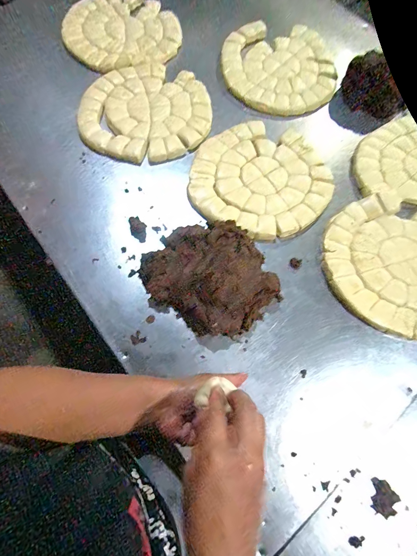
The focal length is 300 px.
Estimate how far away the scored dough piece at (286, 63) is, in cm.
87.5
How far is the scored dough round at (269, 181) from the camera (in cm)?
72.1
